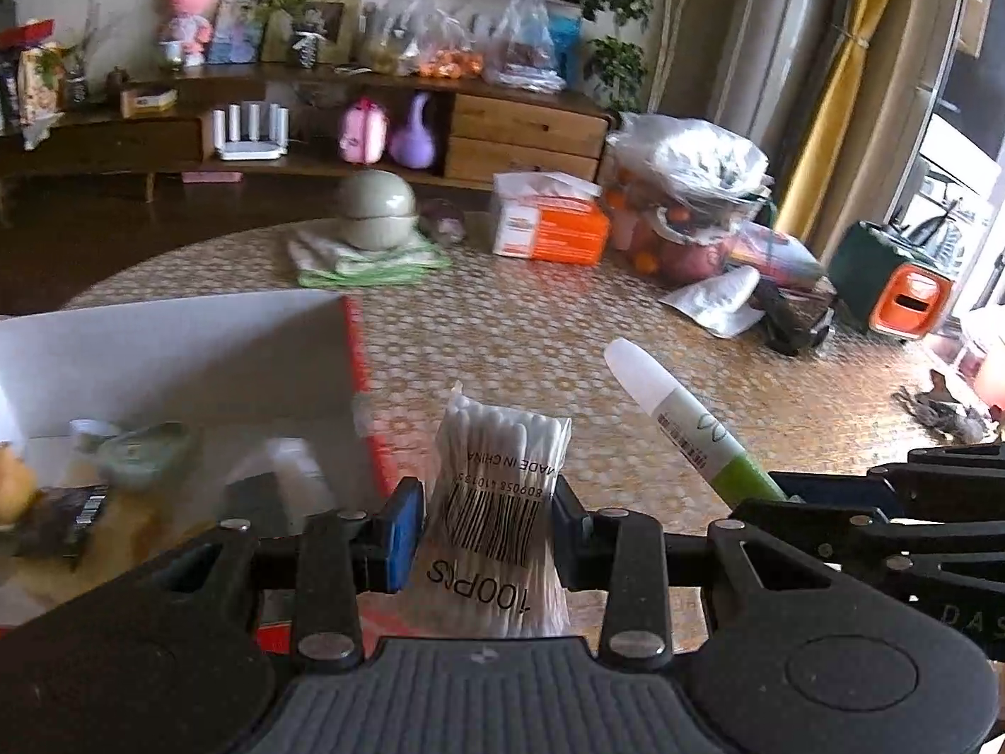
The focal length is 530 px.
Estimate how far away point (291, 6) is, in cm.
144.0
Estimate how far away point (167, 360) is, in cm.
30.7
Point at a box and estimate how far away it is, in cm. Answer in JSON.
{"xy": [544, 216], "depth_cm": 58.9}
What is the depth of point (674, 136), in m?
0.522
